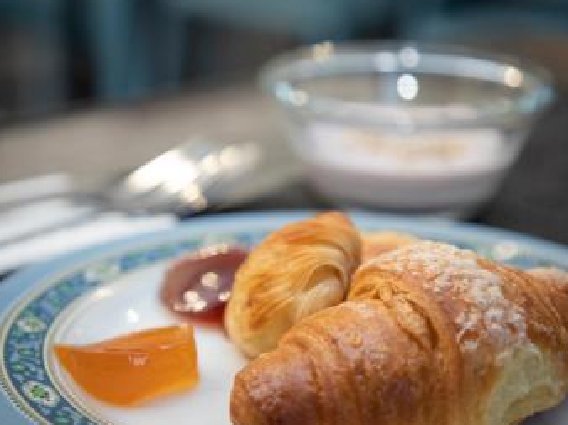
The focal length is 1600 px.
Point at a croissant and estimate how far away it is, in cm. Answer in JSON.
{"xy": [422, 358], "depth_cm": 45.1}
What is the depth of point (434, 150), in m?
0.666
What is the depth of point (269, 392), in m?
0.445
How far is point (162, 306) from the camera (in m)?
0.541
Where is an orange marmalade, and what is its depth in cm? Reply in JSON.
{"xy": [135, 365], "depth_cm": 48.3}
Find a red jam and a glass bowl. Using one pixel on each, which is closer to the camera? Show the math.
Red jam: at (202, 283), depth ≈ 54.0 cm
Glass bowl: at (407, 120), depth ≈ 64.0 cm
Compare the depths: 54.0 < 64.0
Closer: red jam
